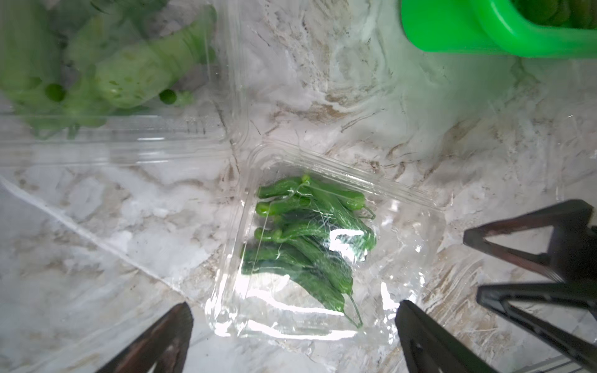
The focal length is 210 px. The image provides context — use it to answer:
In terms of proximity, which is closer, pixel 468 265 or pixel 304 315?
pixel 304 315

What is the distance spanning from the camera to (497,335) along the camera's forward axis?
343 mm

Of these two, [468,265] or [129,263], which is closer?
[129,263]

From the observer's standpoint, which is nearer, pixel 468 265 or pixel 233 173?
pixel 233 173

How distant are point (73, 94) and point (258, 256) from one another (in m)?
0.164

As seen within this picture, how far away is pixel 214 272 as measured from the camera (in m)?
0.201

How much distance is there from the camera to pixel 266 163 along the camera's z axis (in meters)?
0.195

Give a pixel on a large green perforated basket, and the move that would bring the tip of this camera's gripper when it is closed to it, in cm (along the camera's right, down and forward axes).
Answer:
[452, 32], offset (12.6, -17.1, 7.2)

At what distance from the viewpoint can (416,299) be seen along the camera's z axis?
0.915ft

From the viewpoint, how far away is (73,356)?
7.13 inches

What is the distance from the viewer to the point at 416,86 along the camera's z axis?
0.223m

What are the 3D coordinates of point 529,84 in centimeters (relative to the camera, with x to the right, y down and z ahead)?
(29.6, -12.8, 26.5)

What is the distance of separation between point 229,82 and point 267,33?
51 millimetres

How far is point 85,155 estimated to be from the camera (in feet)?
0.519

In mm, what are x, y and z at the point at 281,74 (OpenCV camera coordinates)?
(-12, -98, 185)

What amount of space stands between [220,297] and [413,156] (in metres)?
0.251

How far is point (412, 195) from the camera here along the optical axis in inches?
9.73

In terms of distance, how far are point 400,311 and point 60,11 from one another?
9.43 inches
